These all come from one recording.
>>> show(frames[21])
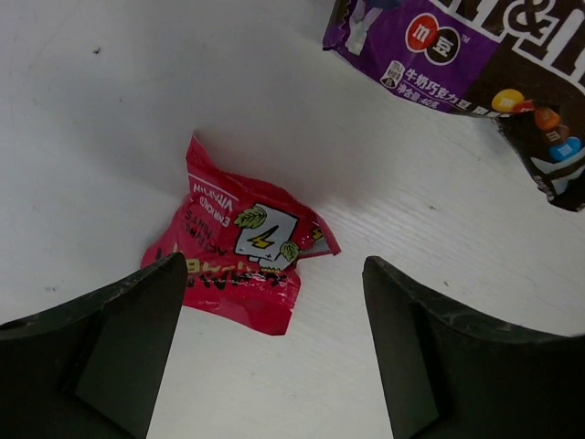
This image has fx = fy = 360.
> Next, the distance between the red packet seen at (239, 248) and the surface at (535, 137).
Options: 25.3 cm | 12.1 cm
12.1 cm
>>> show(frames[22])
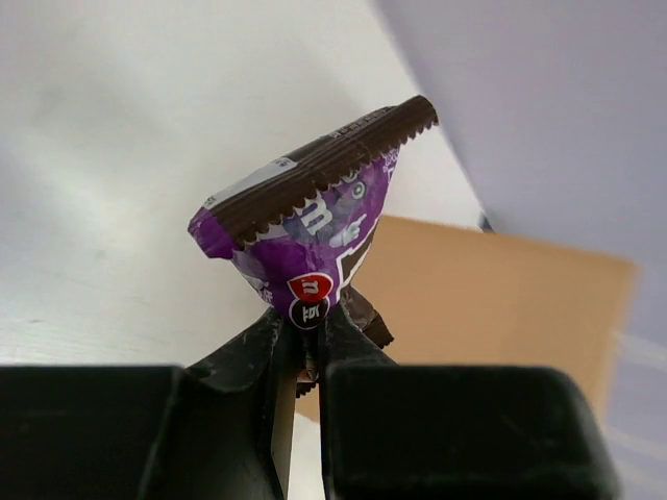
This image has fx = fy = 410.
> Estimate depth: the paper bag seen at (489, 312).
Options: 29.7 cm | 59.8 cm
29.7 cm
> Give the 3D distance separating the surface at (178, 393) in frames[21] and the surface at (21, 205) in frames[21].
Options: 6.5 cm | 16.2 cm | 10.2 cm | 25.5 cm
16.2 cm
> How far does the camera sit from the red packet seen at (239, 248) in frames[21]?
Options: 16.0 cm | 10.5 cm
16.0 cm
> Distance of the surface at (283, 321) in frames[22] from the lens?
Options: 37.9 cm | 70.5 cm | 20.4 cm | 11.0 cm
11.0 cm
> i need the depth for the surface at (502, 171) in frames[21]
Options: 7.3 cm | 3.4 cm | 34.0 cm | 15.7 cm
15.7 cm
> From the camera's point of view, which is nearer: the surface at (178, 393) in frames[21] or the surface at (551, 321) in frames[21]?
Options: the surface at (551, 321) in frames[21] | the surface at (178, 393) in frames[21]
the surface at (551, 321) in frames[21]
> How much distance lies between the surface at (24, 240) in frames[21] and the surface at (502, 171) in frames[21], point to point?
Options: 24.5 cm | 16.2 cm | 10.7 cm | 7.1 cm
24.5 cm
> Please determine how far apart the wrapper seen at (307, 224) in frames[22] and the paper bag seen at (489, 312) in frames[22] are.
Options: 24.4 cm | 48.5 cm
24.4 cm
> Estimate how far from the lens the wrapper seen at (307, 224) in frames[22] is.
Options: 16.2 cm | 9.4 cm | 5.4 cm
9.4 cm
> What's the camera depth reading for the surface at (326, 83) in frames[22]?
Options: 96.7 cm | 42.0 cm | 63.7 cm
42.0 cm
